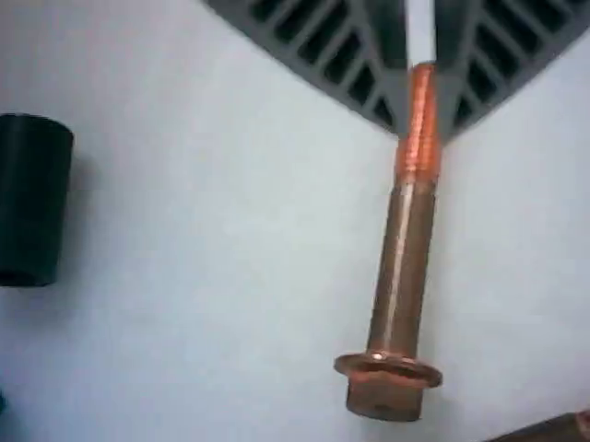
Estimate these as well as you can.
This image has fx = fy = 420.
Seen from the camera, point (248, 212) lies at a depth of 20.2 centimetres.
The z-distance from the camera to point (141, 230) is 20.2 centimetres.
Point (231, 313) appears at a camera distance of 21.6 centimetres.
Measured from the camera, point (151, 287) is 21.0 centimetres away.
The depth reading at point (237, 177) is 19.8 centimetres.
